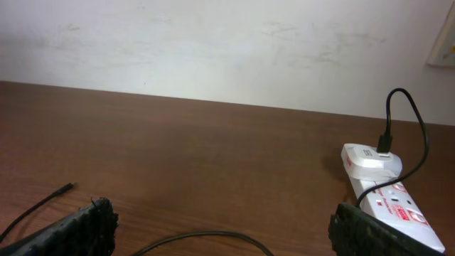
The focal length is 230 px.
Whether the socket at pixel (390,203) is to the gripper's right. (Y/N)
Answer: Y
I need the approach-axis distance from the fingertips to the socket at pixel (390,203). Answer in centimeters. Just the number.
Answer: 16.0
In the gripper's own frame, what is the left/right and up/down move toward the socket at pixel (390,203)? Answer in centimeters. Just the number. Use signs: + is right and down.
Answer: (21.5, 14.3)
